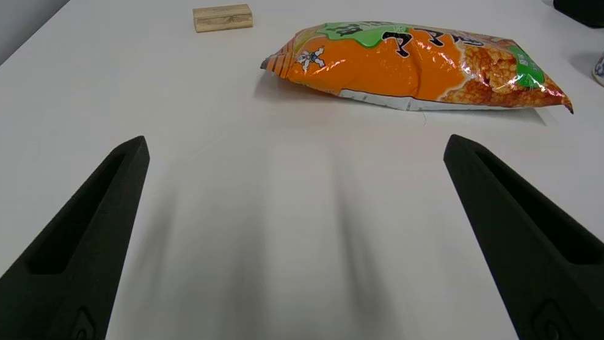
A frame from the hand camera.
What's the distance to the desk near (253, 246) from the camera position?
about 21.2 centimeters

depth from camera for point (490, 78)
about 28.7 centimeters

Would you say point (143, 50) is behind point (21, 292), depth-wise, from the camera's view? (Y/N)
Y

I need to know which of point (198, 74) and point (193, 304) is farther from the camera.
point (198, 74)

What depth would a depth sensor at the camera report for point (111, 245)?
about 8.8 centimeters

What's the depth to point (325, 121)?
about 29.8 centimeters

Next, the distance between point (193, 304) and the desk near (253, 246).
about 4.4 centimeters

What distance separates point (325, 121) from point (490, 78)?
about 12.0 centimeters

